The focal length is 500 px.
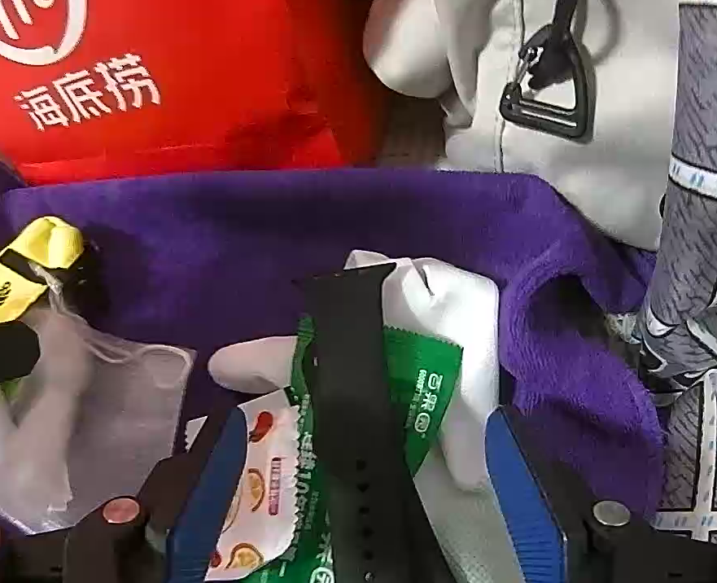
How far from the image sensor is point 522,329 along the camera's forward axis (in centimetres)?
13.9

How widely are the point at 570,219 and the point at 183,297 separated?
169 millimetres

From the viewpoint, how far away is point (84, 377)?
7.87 inches

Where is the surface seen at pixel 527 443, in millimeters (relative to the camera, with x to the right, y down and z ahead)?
(33, 29, 90)

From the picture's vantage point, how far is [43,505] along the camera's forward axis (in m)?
0.17

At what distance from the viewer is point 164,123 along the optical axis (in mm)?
201

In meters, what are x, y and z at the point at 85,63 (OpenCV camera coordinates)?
(-0.118, -0.097, 0.177)

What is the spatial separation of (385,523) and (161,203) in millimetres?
182

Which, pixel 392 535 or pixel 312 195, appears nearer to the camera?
pixel 392 535

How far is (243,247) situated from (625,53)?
177mm

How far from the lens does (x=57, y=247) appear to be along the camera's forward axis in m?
0.22

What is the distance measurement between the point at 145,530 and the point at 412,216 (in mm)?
152

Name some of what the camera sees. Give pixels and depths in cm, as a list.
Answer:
- green snack packet (422,392): 14.6 cm
- grey backpack (553,1): 13.4 cm
- white sock (463,318): 15.3 cm
- black watch strap (365,465): 13.4 cm

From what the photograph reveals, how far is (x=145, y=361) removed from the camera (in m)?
0.20

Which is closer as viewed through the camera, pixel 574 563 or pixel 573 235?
pixel 574 563

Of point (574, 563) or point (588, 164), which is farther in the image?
point (588, 164)

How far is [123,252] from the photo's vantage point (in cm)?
24.5

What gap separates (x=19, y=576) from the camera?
5.6 centimetres
